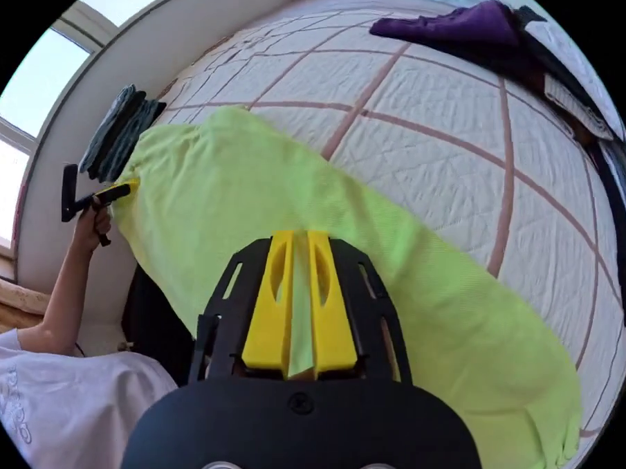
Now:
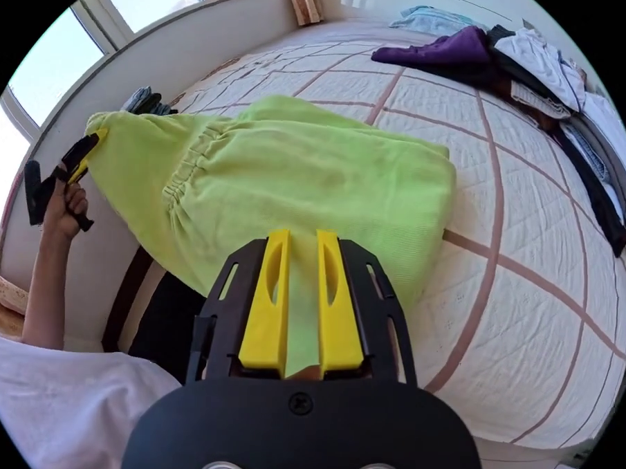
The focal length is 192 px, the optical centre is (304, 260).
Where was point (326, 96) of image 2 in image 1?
[298, 93]
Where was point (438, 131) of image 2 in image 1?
[433, 152]
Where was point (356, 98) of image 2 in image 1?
[332, 94]
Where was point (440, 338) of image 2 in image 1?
hidden
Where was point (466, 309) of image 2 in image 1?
hidden
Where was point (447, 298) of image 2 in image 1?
hidden
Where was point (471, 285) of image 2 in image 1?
hidden
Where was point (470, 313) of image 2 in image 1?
hidden
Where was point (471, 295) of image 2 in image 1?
hidden
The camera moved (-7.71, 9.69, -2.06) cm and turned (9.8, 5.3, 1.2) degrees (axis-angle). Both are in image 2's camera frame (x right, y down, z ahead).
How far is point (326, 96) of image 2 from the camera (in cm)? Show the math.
Match in image 1: (298, 93)
Lens distortion: too large to triangulate
Depth by eye: about 27.8 cm
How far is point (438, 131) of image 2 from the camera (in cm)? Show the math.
Match in image 1: (433, 152)
Lens distortion: too large to triangulate
Depth by eye: about 19.0 cm
